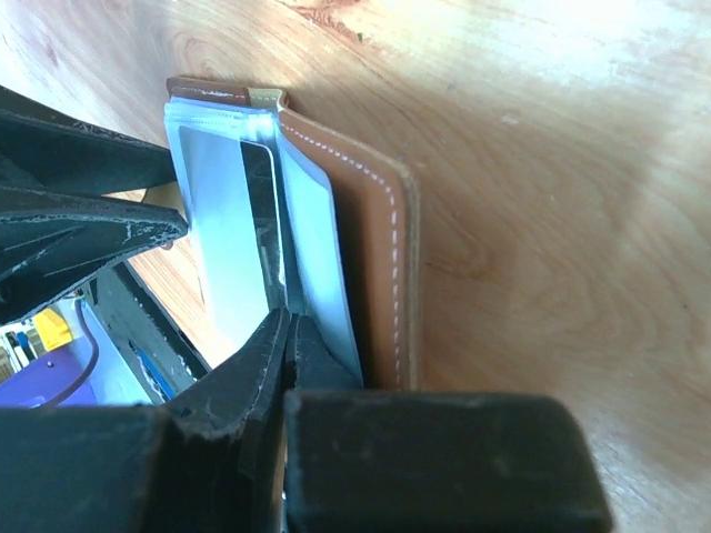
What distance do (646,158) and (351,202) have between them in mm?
52

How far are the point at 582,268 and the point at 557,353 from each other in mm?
21

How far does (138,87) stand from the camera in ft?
0.672

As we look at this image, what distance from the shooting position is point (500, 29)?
8.7cm

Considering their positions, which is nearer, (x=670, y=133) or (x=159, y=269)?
(x=670, y=133)

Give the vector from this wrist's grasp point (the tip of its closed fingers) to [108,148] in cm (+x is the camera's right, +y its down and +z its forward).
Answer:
(-7.2, -6.2, 2.2)

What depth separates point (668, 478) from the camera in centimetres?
9.6

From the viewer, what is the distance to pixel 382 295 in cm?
10.1

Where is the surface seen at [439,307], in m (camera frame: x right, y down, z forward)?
(0.021, 0.010, 0.122)

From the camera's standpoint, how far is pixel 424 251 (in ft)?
0.388

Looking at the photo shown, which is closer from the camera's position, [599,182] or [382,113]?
[599,182]

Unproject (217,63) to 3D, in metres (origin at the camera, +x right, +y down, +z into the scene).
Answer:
(-0.046, -0.067, 0.154)

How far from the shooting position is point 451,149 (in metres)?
0.103

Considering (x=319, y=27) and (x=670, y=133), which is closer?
(x=670, y=133)

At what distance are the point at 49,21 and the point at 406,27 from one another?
270mm

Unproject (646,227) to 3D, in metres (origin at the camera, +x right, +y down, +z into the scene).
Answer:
(0.047, -0.006, 0.082)

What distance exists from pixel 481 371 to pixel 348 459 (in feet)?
0.310

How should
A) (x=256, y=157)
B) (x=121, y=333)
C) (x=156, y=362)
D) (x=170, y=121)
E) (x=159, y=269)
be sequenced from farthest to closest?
(x=121, y=333)
(x=156, y=362)
(x=159, y=269)
(x=170, y=121)
(x=256, y=157)

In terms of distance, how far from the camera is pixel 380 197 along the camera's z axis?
9.5 cm

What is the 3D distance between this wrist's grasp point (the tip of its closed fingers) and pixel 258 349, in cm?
4.2

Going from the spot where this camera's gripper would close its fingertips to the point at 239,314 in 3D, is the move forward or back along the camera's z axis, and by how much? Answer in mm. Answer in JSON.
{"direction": "forward", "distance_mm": 30}

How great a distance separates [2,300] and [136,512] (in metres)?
0.181

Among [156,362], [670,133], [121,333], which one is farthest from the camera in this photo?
[121,333]

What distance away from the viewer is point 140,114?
213 millimetres

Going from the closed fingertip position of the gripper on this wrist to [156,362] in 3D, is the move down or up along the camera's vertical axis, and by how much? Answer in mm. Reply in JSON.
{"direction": "down", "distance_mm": 57}

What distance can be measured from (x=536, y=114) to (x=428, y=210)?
32 mm

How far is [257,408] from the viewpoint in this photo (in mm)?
75
